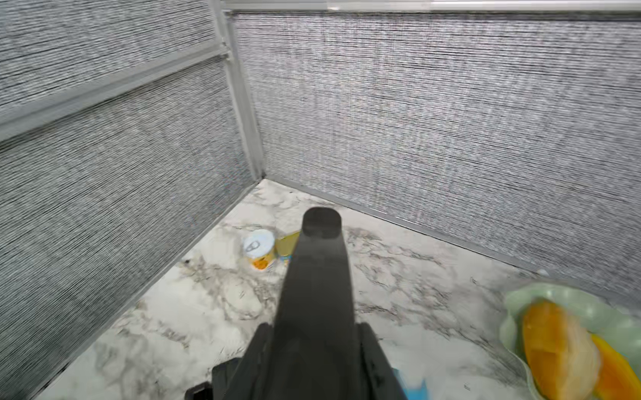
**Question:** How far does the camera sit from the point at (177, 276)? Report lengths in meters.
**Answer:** 0.609

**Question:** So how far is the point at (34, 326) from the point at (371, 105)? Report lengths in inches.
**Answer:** 30.7

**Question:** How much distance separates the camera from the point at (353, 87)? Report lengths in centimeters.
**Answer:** 56.8

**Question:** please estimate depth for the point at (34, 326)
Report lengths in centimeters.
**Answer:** 46.7

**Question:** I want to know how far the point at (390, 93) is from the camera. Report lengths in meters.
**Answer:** 0.536

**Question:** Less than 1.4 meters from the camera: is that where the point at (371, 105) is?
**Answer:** yes

